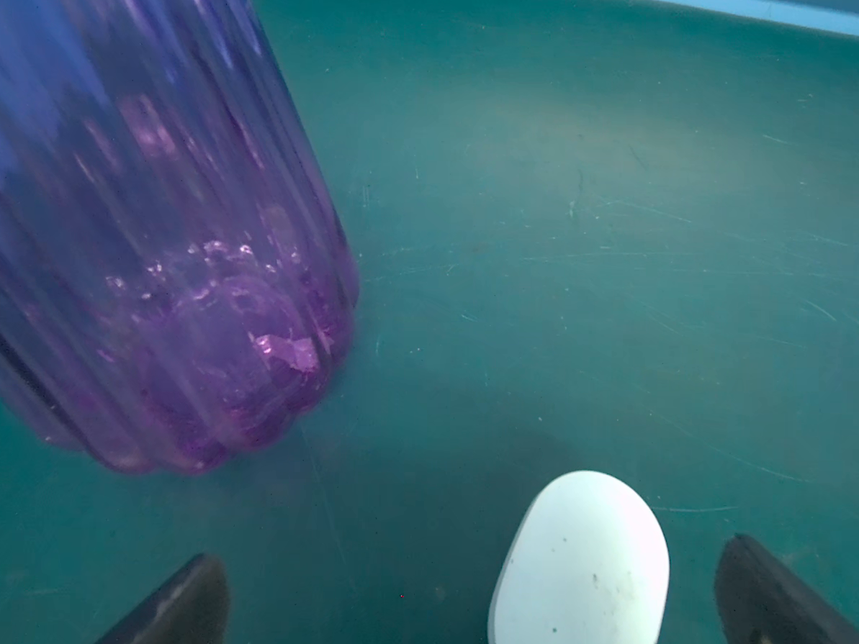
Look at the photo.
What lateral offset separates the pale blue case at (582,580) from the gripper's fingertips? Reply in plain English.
I'd say 3.1 cm to the right.
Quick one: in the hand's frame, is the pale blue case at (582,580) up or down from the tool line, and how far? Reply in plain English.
Shift 3.3 cm down.
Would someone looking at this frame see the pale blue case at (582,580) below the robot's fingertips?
Yes.
